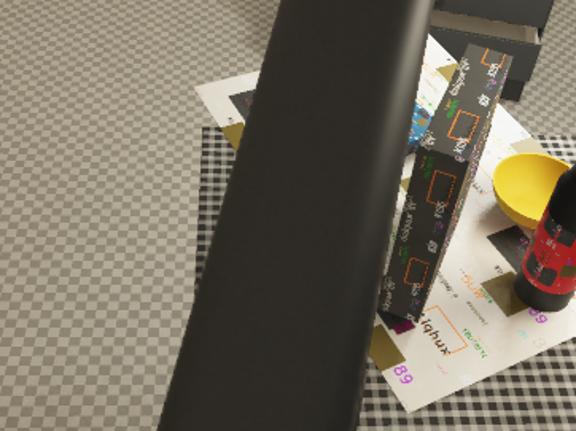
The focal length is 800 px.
The straight-line distance between the box seen at column 443, row 178 and the bowl seen at column 525, row 185 is three hundred ninety-four millimetres.
The distance from the camera to the bowl seen at column 525, row 185 is one thousand one hundred sixty-one millimetres.
The photo places the box seen at column 443, row 178 at a depth of eight hundred fifteen millimetres.
From the camera's viewpoint, the closer of point column 268, row 97 and point column 524, row 190 is point column 268, row 97.
Looking through the camera, point column 533, row 366 is about nine hundred sixty-one millimetres away.
In this image, the depth of point column 460, row 264 is roughly one thousand sixty-two millimetres.
The estimated depth of point column 427, row 115 from the camera is one thousand two hundred twenty-four millimetres.
